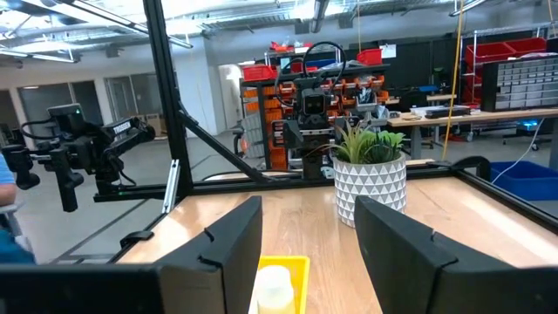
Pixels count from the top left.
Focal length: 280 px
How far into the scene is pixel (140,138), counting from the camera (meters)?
0.899 m
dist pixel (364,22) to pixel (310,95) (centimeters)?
456.9 cm
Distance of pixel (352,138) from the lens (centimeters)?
50.3 cm
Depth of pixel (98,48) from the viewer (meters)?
4.814 m
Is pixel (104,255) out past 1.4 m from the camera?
yes
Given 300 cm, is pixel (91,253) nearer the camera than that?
yes
